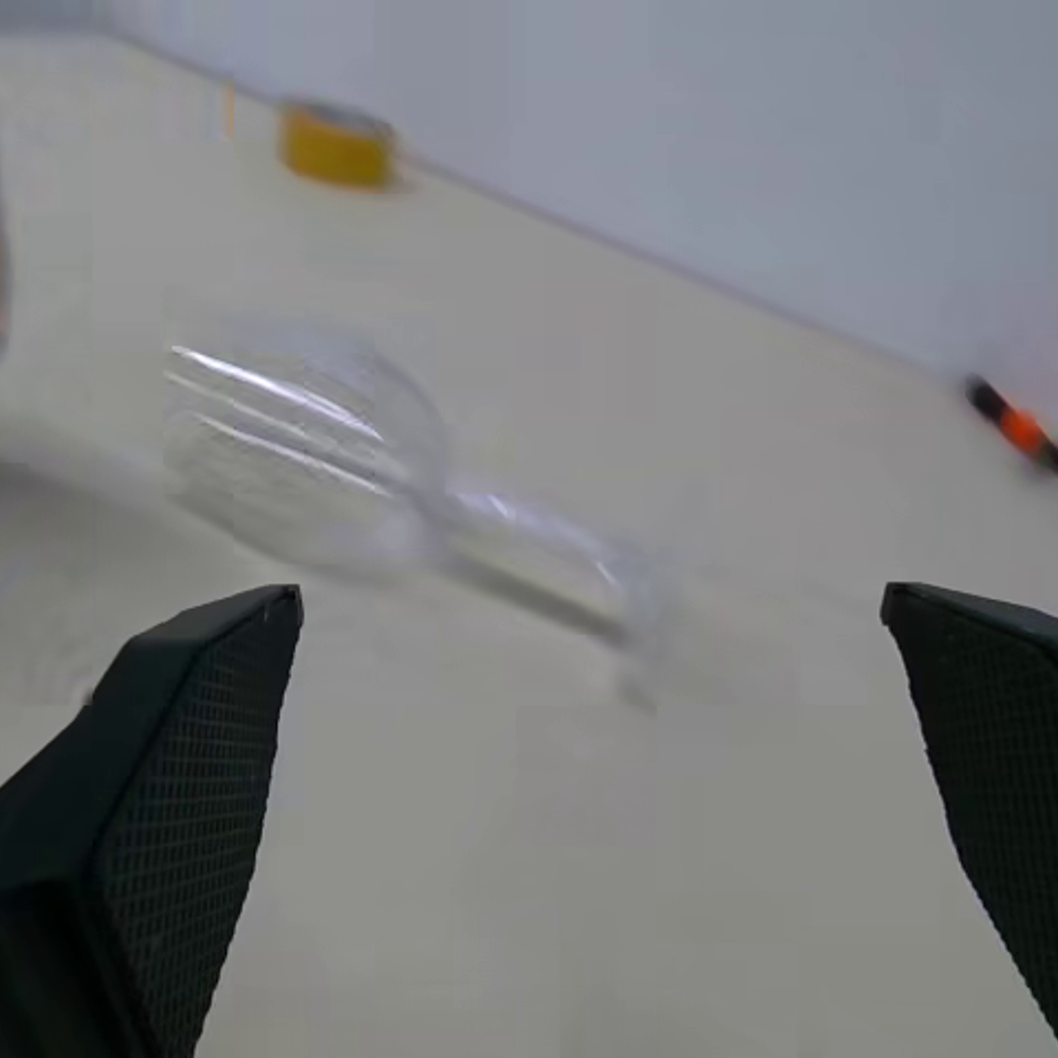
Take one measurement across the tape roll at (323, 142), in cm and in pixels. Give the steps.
Actual span ≈ 8.6 cm
Edges: (281, 136), (392, 152)
Span in pixels = √((392 - 281)² + (152 - 136)²) = 112 px
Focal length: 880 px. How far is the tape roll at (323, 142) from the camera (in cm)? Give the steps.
Distance = focal length · actual span / span in pixels = 880 · 8.6 / 112 = 67.6 cm
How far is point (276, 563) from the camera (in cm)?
30.7
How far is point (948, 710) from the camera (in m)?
0.090
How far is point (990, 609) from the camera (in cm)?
8.6
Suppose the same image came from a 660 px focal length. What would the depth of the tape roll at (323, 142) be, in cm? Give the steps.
Distance = focal length · actual span / span in pixels = 660 · 8.6 / 112 = 50.7 cm
